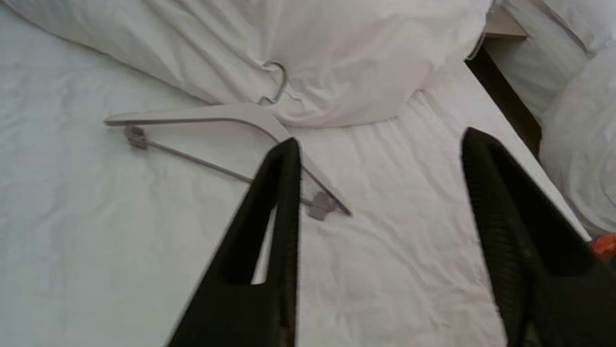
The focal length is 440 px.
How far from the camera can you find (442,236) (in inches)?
30.71

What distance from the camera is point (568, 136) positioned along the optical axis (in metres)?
1.316

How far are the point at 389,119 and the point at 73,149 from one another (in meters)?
0.610

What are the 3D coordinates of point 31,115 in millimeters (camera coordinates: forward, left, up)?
(749, 449, 95)

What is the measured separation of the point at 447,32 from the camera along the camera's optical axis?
0.981 meters

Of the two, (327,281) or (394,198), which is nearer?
(327,281)

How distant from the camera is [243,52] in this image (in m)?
0.801

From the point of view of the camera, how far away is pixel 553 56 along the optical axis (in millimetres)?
1512

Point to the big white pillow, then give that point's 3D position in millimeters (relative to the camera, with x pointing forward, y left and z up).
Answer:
[287, 12], at (783, 35, 286)

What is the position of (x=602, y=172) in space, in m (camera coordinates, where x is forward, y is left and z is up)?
(1.222, -0.864, 0.002)

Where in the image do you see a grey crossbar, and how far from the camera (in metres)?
(199, 161), 0.772 metres

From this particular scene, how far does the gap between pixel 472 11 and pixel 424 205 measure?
53.3 cm

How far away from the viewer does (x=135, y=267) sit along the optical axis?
2.057 feet

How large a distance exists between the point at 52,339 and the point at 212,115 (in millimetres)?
409

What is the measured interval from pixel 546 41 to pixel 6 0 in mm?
1597

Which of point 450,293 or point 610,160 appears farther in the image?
point 610,160

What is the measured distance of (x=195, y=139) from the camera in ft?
2.615

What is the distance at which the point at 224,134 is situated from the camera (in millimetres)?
818

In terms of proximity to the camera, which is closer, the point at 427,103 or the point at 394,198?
the point at 394,198
